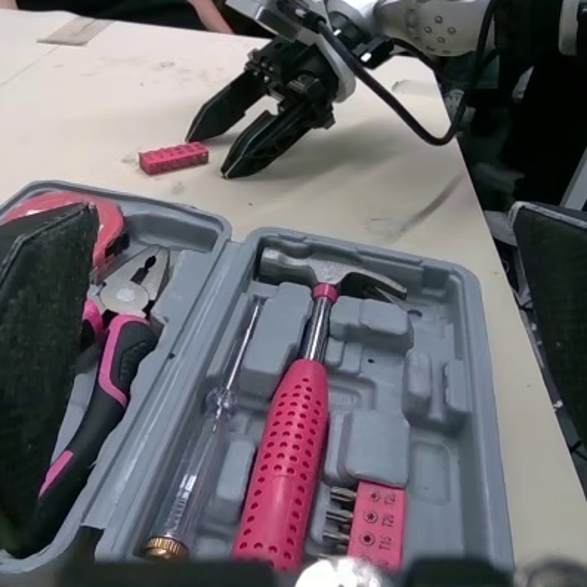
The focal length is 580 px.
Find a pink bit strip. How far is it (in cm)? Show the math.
Pixel: (373, 519)
Edge pixels: (353, 520), (404, 529)
Span in pixels = √((404 − 353)² + (529 − 520)²) = 52 px
Real span ≈ 1.6 cm
Distance = focal length × real span ÷ span in pixels = 580 × 1.6 ÷ 52 = 17.8 cm
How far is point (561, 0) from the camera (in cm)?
32.6
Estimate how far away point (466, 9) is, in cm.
35.0
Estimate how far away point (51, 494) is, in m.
0.17
